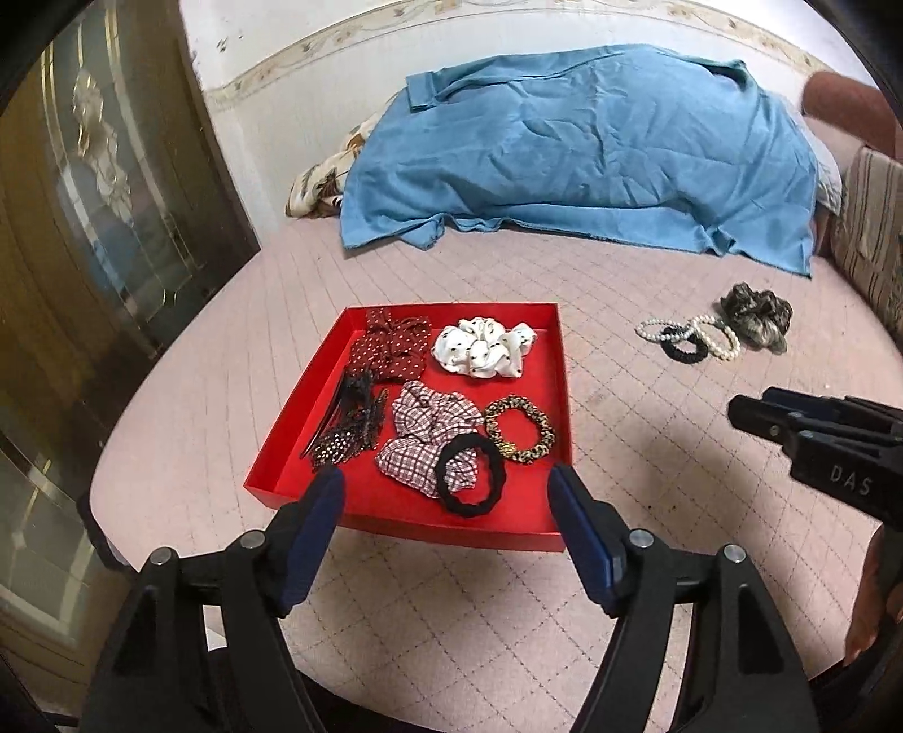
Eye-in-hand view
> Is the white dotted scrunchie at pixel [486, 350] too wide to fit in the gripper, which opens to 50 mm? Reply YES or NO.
YES.
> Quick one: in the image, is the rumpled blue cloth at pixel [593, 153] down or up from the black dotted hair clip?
up
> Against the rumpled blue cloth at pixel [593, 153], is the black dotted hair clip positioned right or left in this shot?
left
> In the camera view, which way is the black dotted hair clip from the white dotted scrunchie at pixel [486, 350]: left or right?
left
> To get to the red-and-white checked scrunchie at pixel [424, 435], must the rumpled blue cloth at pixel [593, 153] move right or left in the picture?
left
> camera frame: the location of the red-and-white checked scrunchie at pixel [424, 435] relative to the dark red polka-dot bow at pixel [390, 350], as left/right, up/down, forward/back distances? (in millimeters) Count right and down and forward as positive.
+38, +67, -80
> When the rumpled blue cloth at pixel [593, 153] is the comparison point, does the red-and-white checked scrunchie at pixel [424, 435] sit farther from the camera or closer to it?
closer
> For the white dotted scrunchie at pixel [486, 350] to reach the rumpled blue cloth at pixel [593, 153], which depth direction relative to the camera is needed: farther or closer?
farther
